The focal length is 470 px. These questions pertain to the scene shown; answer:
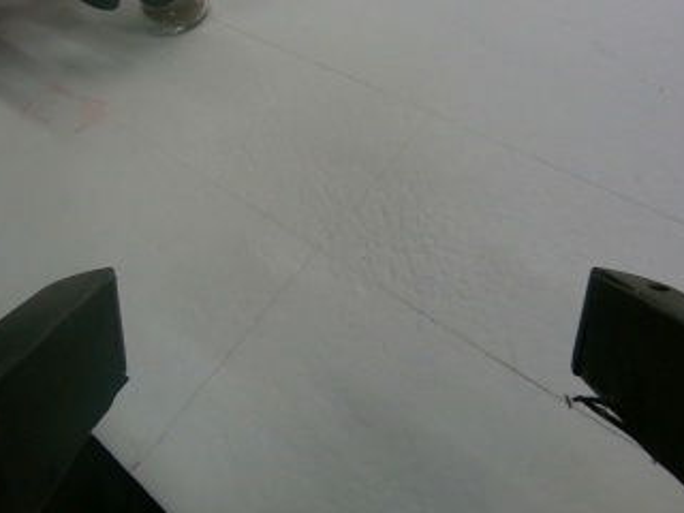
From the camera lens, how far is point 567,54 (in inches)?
9.77

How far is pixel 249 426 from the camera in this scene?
6.40 inches

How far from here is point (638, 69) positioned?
24.1cm

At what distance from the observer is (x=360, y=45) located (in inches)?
10.14

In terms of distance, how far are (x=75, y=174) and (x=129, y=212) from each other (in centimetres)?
4.2

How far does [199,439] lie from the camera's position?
0.161m

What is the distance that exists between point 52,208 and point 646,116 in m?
0.284

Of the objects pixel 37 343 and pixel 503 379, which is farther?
pixel 503 379

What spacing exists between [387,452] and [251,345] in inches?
2.47

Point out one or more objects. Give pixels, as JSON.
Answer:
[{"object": "jar", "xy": [176, 16]}]

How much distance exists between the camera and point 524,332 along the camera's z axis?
0.583 ft

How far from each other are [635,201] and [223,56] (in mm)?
217

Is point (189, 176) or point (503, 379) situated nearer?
point (503, 379)

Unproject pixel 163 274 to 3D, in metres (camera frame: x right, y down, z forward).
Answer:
(-0.077, 0.008, 0.193)

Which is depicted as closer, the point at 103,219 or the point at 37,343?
the point at 37,343

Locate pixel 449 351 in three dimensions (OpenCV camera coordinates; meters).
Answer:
(0.039, 0.035, 0.174)

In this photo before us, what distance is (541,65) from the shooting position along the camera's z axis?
0.245m

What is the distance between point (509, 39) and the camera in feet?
0.837
